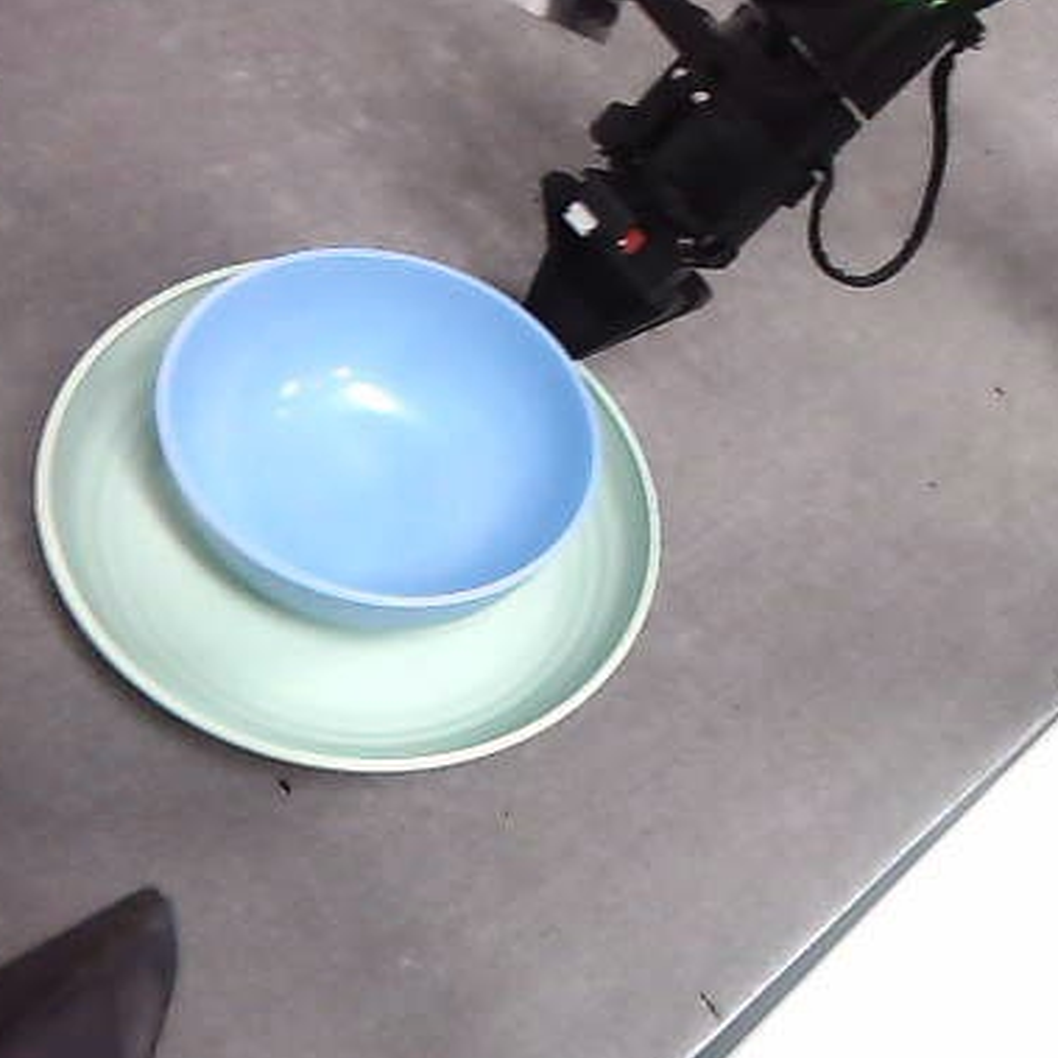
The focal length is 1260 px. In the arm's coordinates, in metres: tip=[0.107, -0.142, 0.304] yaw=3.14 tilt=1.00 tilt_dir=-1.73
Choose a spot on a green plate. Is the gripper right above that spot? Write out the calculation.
Green plate: pixel (302, 693)
Spot straight below the gripper: below the picture
Gap right in the picture ~ -0.057 m
Gap up in the picture ~ 0.185 m
Picture right, in the arm's axes = (cos(yaw), sin(yaw)) = (cos(3.14), sin(3.14)) = (-1.000, 0.002)
Picture up, in the arm's axes = (-sin(yaw), cos(yaw)) = (-0.002, -1.000)
Move = gap right * picture right + gap up * picture up = -0.057 * (-1.000, 0.002) + 0.185 * (-0.002, -1.000) = (0.057, -0.185) m
New position = tip + move = (0.107, -0.142) + (0.057, -0.185) = (0.164, -0.327) m
Distance to move = sqrt(0.057**2 + (-0.185)**2) = 0.194 m
Lined up (within 0.02 m)? 0.194 >= 0.02, so no
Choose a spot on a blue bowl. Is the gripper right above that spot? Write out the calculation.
Blue bowl: pixel (378, 436)
Spot straight below the gripper: below the picture
Gap right in the picture ~ -0.045 m
Gap up in the picture ~ 0.295 m
Picture right, in the arm's axes = (cos(yaw), sin(yaw)) = (cos(3.14), sin(3.14)) = (-1.000, 0.002)
Picture up, in the arm's axes = (-sin(yaw), cos(yaw)) = (-0.002, -1.000)
Move = gap right * picture right + gap up * picture up = -0.045 * (-1.000, 0.002) + 0.295 * (-0.002, -1.000) = (0.044, -0.295) m
New position = tip + move = (0.107, -0.142) + (0.044, -0.295) = (0.151, -0.437) m
Distance to move = sqrt(0.044**2 + (-0.295)**2) = 0.298 m
Lined up (within 0.02 m)? 0.298 >= 0.02, so no
